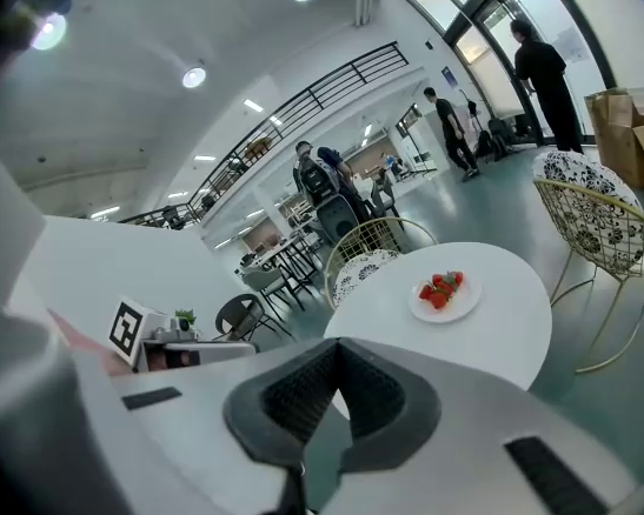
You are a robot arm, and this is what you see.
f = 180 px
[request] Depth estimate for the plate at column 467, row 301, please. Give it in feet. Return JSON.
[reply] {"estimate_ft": 0.9}
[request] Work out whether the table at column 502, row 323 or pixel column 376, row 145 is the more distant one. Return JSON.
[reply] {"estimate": "pixel column 376, row 145"}
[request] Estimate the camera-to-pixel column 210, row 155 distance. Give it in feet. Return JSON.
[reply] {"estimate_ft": 15.3}
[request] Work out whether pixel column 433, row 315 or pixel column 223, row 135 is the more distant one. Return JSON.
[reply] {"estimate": "pixel column 223, row 135"}
